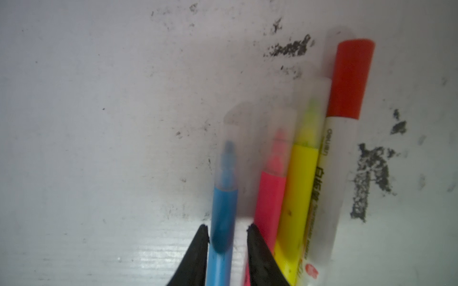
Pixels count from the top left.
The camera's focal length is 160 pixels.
<question>What's the sideways direction that gets the gripper in line with the red cap located at (352, 79)?</question>
<answer>right</answer>
<question>In the image, should the blue pen located at (224, 210) move up or down to reach the red cap located at (352, 79)?</question>
<answer>up</answer>
<question>Seen from the wrist camera, is moving the red cap located at (352, 79) toward the blue pen located at (224, 210) a move to the right or to the left?</question>
<answer>left</answer>
